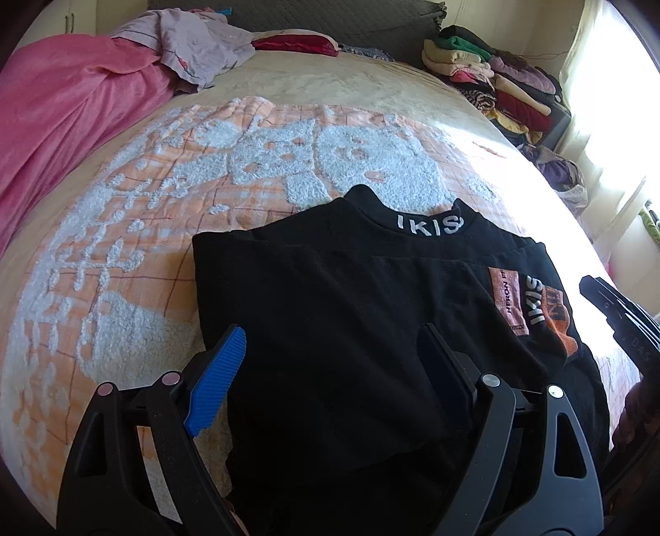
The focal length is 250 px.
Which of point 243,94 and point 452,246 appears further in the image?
point 243,94

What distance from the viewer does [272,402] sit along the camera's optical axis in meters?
0.115

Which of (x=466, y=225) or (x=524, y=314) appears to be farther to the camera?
(x=466, y=225)

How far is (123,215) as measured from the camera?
0.196 meters

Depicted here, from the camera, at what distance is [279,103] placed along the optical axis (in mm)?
417

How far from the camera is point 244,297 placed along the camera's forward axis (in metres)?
0.144

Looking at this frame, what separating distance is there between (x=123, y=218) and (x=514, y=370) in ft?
1.247

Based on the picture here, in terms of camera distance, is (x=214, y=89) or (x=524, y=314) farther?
(x=214, y=89)

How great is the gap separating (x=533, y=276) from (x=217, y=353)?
309mm

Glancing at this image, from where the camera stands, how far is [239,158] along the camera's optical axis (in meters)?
0.274

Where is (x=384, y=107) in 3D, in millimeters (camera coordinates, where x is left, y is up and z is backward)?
(-125, 353, -493)

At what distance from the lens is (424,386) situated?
131 mm

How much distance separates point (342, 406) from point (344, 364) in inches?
0.91

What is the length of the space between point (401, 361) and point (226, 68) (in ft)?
2.785

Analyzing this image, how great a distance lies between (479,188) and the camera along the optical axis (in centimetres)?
34.1

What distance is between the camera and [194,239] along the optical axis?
16.3cm

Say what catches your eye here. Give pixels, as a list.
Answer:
- pink duvet (62, 124)

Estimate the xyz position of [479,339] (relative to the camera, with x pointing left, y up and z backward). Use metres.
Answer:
(-0.113, -0.058, -0.161)
